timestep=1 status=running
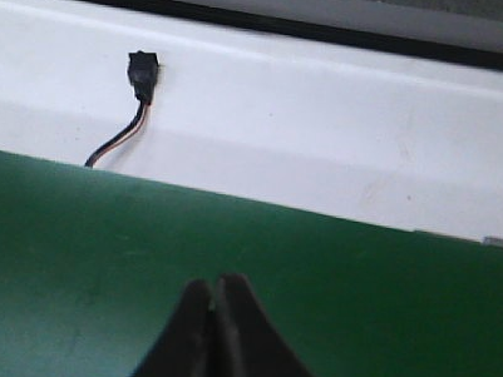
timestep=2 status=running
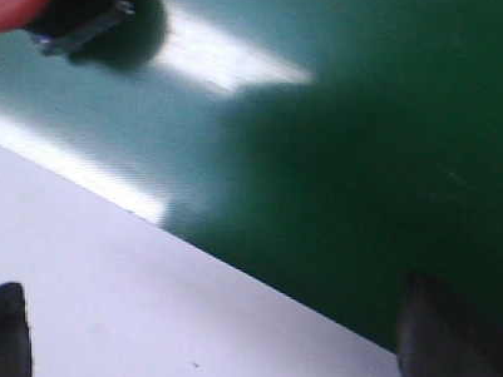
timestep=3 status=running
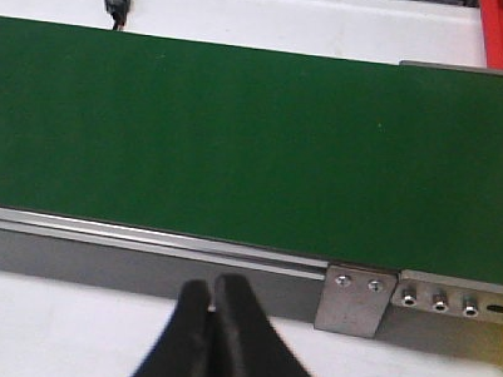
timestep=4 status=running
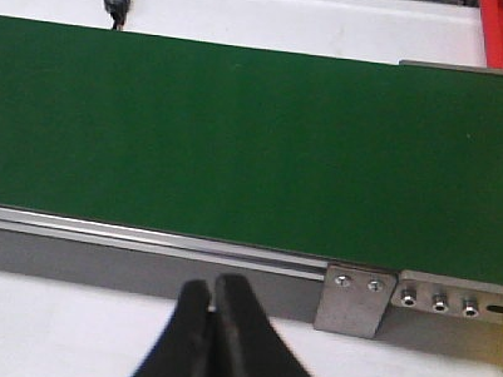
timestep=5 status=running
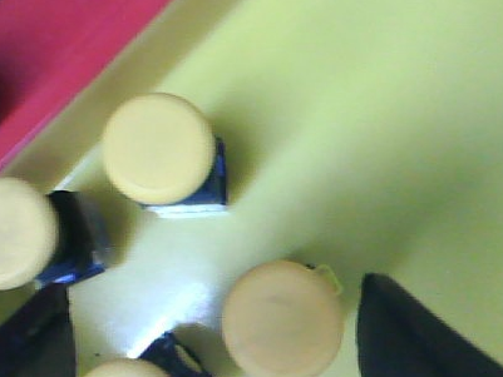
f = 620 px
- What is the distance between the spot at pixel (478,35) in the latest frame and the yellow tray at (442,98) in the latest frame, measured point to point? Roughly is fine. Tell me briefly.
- approx 3 cm
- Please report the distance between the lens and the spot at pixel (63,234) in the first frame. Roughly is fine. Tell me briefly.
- Roughly 31 cm from the viewpoint.
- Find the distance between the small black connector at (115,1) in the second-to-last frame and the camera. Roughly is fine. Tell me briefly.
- 51 cm or so.
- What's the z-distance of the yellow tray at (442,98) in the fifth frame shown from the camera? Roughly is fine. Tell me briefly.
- 28 cm, roughly.
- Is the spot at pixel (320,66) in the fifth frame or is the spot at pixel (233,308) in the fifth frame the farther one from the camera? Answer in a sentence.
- The spot at pixel (320,66) in the fifth frame is further away.
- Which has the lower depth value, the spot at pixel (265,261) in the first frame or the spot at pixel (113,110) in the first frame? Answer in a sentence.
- Pretty sure it's the spot at pixel (265,261) in the first frame.
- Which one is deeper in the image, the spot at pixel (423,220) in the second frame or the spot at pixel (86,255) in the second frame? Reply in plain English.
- The spot at pixel (86,255) in the second frame, by depth.
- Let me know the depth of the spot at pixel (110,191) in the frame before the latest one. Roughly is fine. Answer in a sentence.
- The spot at pixel (110,191) in the frame before the latest one sits about 32 cm away.
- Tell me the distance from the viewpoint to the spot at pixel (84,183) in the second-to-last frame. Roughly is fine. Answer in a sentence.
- The spot at pixel (84,183) in the second-to-last frame sits about 32 cm away.
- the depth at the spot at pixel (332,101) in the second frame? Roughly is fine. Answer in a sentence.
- I'd estimate 22 cm.
